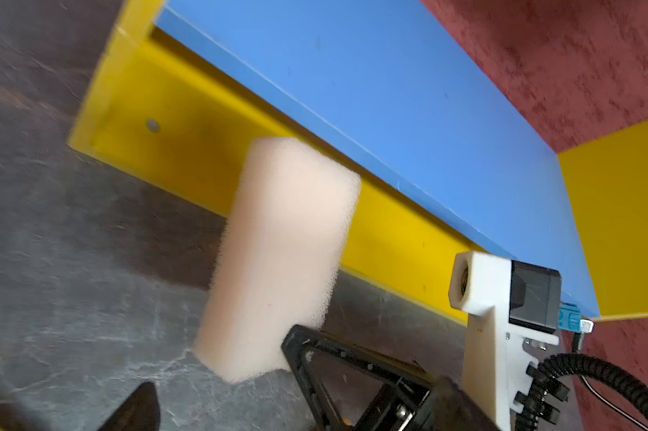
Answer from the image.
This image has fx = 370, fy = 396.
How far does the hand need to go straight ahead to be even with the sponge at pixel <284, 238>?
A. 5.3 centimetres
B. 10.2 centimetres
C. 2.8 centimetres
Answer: B.
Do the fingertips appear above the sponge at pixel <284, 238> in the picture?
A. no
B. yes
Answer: A.
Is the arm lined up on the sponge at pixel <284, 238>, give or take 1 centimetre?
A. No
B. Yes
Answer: A.
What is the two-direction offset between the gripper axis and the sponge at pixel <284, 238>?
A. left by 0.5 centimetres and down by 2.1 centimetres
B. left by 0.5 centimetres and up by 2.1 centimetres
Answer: A.
